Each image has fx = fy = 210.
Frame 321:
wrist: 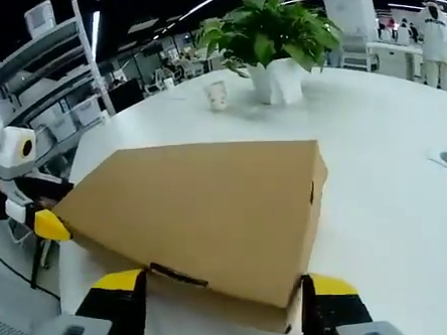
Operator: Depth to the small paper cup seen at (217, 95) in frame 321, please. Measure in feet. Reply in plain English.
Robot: The distance from the camera to the small paper cup seen at (217, 95) in frame 321 is 2.0 ft.
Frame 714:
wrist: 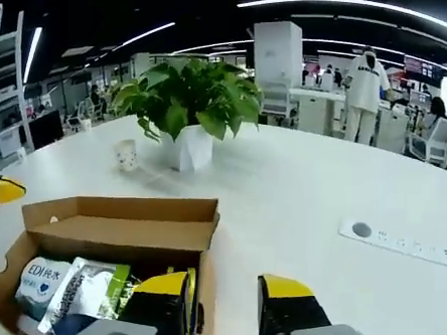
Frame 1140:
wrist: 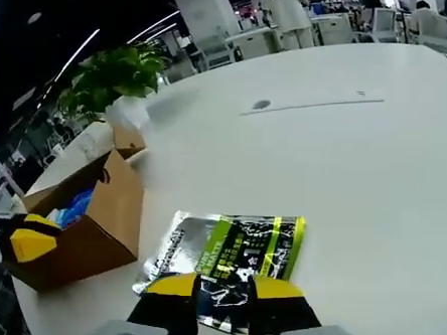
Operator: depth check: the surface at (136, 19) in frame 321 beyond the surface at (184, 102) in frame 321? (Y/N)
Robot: Y
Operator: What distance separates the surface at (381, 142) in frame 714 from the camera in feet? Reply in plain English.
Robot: The surface at (381, 142) in frame 714 is at a depth of 7.5 ft.
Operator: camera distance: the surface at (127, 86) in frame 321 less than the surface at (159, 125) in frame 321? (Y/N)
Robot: N
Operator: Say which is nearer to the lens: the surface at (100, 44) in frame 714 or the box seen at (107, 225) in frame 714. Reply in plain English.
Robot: The surface at (100, 44) in frame 714 and the box seen at (107, 225) in frame 714 differ in depth, and the closer of them is the box seen at (107, 225) in frame 714.
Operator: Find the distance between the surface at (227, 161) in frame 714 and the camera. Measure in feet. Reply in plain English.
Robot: The camera's distance to the surface at (227, 161) in frame 714 comes out to 2.0 ft.
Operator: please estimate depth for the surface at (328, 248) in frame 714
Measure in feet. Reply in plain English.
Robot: As far as I can tell, the surface at (328, 248) in frame 714 is 1.0 ft from the camera.
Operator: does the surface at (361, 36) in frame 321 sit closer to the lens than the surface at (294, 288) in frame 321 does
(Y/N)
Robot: N
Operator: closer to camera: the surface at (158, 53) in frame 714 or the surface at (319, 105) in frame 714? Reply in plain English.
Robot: In the comparison between the surface at (158, 53) in frame 714 and the surface at (319, 105) in frame 714, the closer to the camera is the surface at (319, 105) in frame 714.
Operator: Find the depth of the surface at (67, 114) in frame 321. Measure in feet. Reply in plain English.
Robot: In camera coordinates, the surface at (67, 114) in frame 321 has a depth of 5.4 ft.
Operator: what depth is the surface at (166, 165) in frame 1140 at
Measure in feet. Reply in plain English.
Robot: The camera is separated from the surface at (166, 165) in frame 1140 by 1.3 ft.
